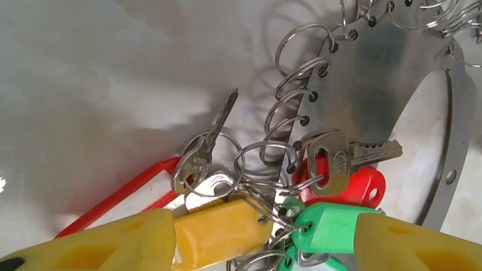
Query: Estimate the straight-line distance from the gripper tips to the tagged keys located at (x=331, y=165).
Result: 45 mm
